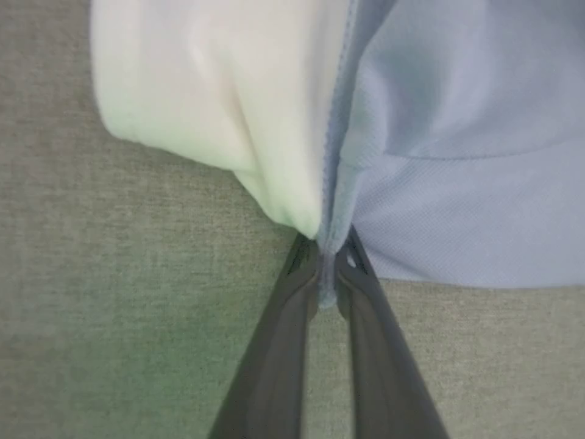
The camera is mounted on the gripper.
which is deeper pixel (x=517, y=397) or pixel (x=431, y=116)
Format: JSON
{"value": "pixel (x=517, y=397)"}
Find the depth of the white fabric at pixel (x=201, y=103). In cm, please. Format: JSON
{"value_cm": 8.2}
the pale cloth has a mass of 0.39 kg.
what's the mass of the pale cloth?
the pale cloth has a mass of 0.39 kg.
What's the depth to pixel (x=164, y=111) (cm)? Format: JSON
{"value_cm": 8.2}
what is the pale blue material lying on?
it's lying on a grey-brown woven surface.
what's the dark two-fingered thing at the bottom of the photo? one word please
gripper
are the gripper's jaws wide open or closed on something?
closed on something
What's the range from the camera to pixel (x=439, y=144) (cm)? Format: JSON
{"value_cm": 9.2}
